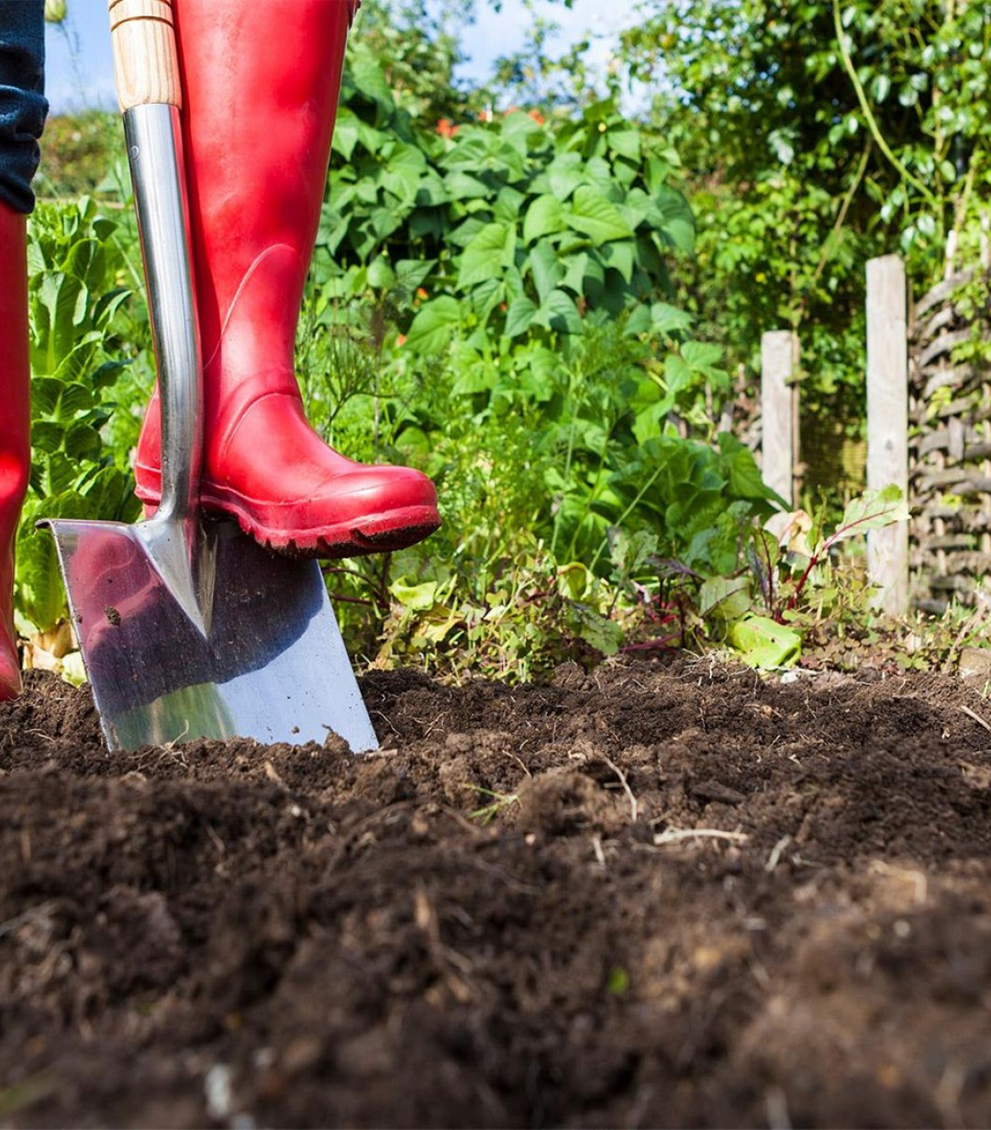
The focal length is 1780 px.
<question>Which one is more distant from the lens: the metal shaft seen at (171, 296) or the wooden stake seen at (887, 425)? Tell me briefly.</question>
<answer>That's the wooden stake.</answer>
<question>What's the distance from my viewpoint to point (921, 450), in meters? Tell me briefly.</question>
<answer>Somewhere near 3.56 meters.</answer>
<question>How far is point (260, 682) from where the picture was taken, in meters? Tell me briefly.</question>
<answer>Looks like 1.73 meters.</answer>
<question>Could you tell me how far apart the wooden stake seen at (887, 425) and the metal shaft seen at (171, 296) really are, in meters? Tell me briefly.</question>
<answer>~2.12 meters</answer>
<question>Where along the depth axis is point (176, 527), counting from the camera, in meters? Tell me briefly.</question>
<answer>The depth is 1.74 meters.</answer>
